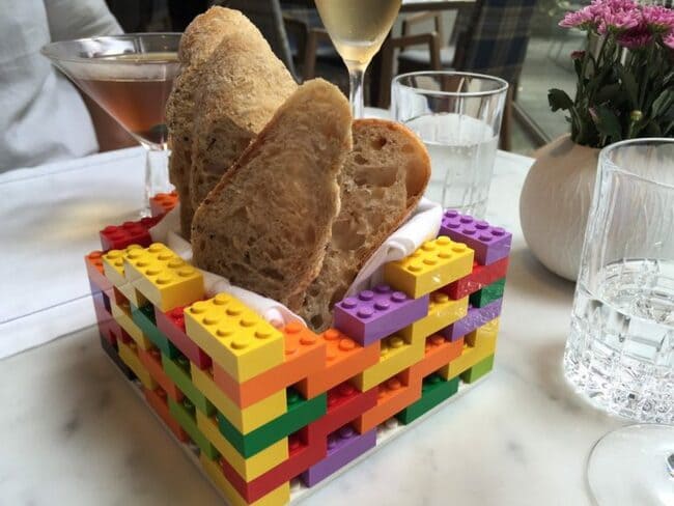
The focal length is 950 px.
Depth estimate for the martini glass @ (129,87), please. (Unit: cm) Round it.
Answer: 64 cm
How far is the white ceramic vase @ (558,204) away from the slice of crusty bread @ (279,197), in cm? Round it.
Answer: 22 cm
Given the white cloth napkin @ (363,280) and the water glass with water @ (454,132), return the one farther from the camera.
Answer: the water glass with water
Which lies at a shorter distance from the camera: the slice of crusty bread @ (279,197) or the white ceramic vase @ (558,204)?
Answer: the slice of crusty bread
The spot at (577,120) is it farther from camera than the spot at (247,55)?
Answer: yes
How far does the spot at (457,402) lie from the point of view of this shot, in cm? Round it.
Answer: 49 cm
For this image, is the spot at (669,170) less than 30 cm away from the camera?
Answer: no
